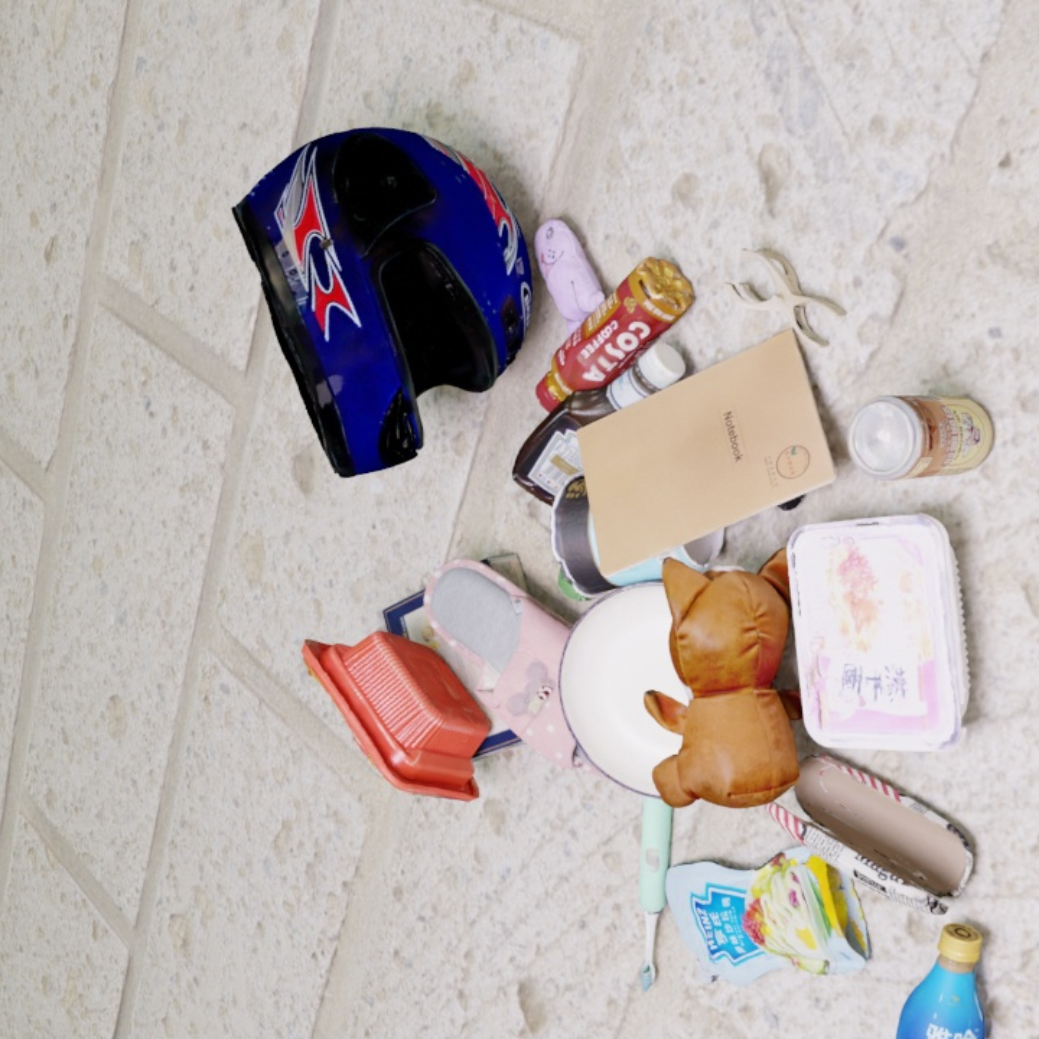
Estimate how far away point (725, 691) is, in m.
0.977
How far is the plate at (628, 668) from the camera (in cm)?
113.3
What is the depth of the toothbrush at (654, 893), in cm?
120.1
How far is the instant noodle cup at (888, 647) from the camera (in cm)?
100.0
